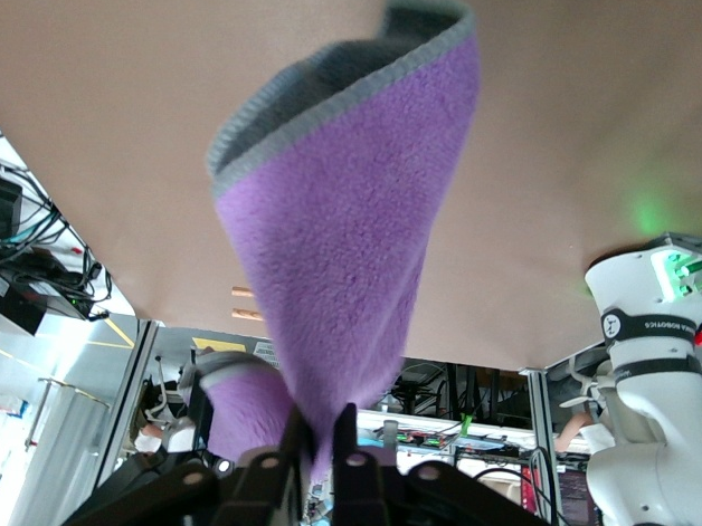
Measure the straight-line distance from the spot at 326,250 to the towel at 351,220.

0.5 inches

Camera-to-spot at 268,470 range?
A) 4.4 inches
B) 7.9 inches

A) 4.4 inches

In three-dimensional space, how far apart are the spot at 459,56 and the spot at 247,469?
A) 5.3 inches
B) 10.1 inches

A) 5.3 inches

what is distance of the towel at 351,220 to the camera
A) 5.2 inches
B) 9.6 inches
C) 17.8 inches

A) 5.2 inches

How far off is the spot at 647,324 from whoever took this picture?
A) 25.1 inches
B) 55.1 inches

A) 25.1 inches

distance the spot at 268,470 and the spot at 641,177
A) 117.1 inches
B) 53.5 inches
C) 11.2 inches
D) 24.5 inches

D) 24.5 inches

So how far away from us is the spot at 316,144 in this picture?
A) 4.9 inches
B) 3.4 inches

A) 4.9 inches

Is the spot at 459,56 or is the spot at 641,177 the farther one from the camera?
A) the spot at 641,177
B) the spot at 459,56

A) the spot at 641,177

